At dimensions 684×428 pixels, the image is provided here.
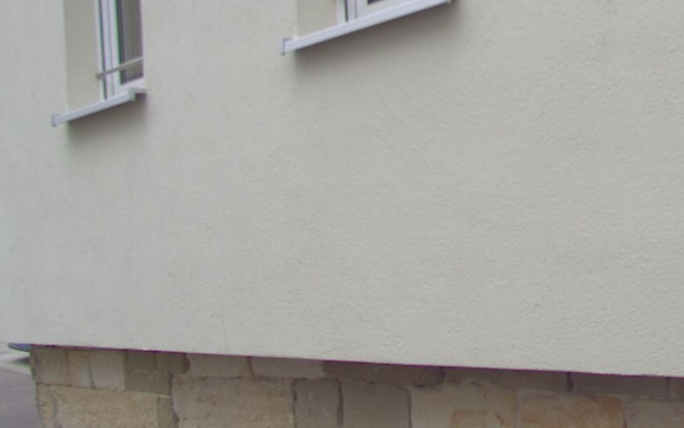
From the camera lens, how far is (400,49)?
303 cm

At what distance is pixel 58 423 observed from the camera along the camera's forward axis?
18027 millimetres

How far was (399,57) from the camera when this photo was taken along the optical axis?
3.02m

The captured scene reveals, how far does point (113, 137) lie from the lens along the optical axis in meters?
4.60

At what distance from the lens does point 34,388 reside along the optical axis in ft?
31.4

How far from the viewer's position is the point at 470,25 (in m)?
2.77

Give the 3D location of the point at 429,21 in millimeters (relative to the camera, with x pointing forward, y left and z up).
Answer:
(2926, -298, 621)

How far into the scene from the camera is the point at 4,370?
11.2 metres

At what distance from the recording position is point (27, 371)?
11.0 metres

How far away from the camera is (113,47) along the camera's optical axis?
5084 mm

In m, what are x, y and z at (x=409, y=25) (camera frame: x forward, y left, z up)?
(3.00, -0.24, 0.62)
